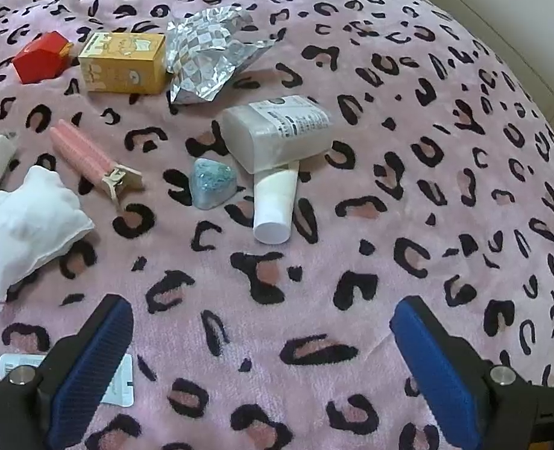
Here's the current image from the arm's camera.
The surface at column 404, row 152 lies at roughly 13.6 in from the camera.
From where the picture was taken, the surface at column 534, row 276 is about 11.5 in away.
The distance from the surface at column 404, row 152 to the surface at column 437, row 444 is 10.4 in.
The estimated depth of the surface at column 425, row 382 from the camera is 3.6 in.
